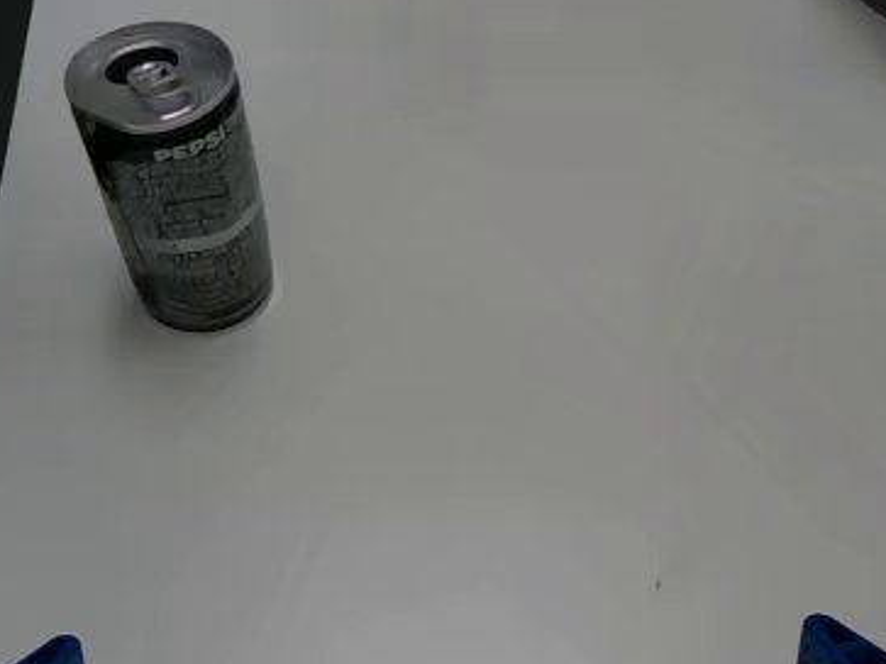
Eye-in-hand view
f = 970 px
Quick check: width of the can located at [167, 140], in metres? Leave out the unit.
0.049
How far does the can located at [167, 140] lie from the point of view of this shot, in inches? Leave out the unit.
11.1
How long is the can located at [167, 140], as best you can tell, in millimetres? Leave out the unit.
107
